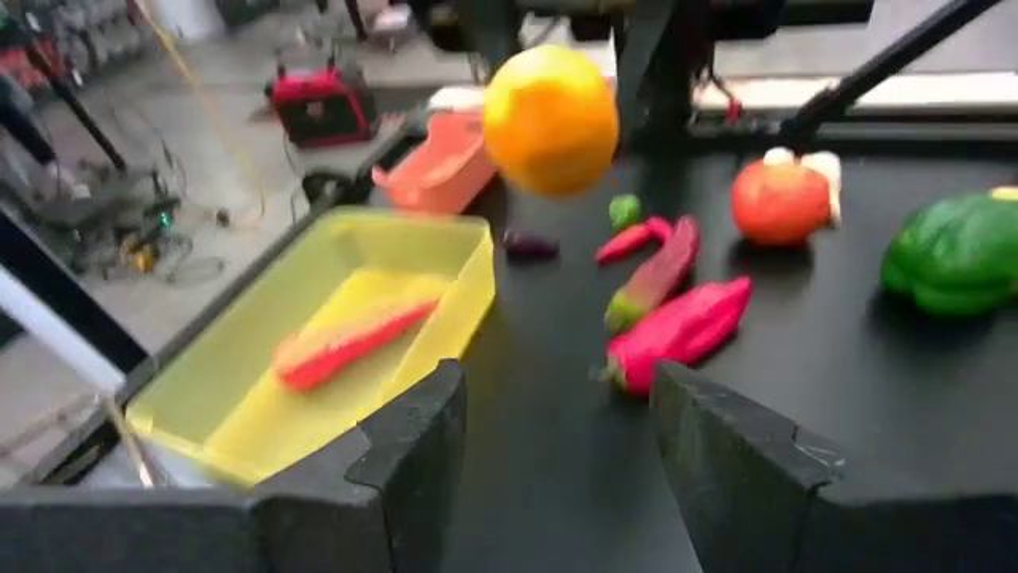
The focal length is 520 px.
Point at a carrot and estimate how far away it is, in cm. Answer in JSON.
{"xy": [306, 366], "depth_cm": 41.3}
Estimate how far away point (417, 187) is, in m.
0.533
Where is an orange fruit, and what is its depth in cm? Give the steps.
Pixel: (549, 97)
Edges: (551, 45), (551, 196)
Size in the image = 196 − 45 = 151 px
Real size ≈ 5.7 cm
Distance = focal length × real size / size in the image = 520 × 5.7 / 151 = 19.6 cm
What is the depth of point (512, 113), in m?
0.193
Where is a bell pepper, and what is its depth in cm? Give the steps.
Pixel: (948, 265)
Edges: (949, 199), (949, 314)
Size in the image = 314 − 199 = 115 px
Real size ≈ 8.0 cm
Distance = focal length × real size / size in the image = 520 × 8.0 / 115 = 36.2 cm
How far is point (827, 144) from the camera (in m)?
0.537
